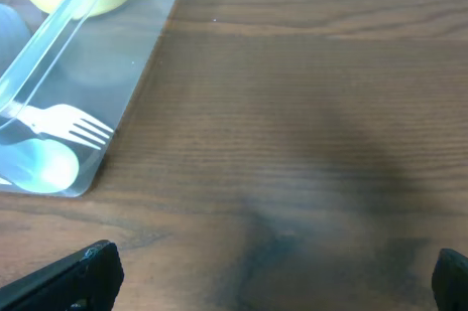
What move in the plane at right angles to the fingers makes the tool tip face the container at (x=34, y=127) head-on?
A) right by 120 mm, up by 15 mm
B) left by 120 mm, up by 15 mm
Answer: B)
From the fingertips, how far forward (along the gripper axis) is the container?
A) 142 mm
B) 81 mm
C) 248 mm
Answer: B)
